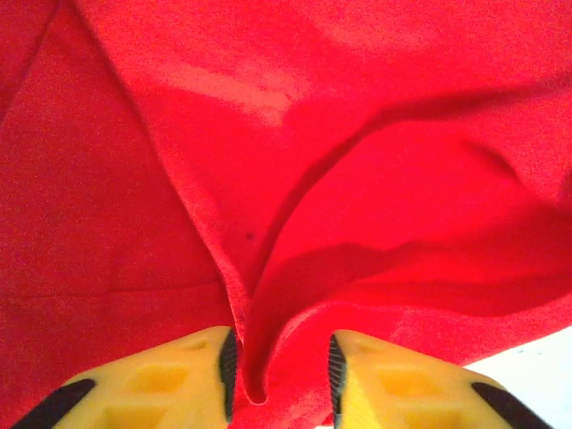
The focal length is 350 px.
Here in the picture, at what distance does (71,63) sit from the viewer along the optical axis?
0.11 m

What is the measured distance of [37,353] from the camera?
10.9 centimetres

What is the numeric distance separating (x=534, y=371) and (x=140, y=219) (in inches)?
8.36

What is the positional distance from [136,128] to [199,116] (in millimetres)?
21

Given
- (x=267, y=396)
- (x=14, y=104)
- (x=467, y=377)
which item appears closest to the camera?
(x=467, y=377)

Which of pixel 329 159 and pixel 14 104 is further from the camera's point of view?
pixel 329 159

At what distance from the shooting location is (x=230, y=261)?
119 mm

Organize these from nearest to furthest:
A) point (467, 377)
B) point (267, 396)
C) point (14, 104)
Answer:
point (467, 377)
point (14, 104)
point (267, 396)

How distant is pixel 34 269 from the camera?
0.11 meters

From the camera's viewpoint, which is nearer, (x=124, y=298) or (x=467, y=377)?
(x=467, y=377)

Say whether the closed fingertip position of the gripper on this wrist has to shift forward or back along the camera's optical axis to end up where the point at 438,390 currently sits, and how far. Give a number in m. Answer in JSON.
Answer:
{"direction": "back", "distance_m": 0.029}

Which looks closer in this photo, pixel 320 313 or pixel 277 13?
pixel 277 13

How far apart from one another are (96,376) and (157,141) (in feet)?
0.24

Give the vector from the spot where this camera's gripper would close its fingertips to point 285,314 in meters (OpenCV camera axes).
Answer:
(0.001, 0.000, 0.030)

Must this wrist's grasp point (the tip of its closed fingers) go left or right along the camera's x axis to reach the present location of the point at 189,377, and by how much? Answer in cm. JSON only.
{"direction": "left", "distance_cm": 1.8}

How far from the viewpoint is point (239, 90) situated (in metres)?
0.12

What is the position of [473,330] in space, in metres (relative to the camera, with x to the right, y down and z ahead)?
(0.084, 0.049, 0.152)

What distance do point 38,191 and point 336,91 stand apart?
0.10m

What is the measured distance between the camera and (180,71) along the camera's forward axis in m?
0.11

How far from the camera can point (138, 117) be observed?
0.372 ft

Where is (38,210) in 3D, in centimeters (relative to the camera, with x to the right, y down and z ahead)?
(-7.3, -0.2, 10.5)

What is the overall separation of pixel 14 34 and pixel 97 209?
0.175 feet

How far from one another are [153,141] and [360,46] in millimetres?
79

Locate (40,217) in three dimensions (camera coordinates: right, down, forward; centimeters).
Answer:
(-7.3, 0.0, 10.5)

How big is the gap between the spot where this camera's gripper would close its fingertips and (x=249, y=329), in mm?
30

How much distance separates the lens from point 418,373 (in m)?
0.07

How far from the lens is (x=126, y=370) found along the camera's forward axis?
0.224 feet
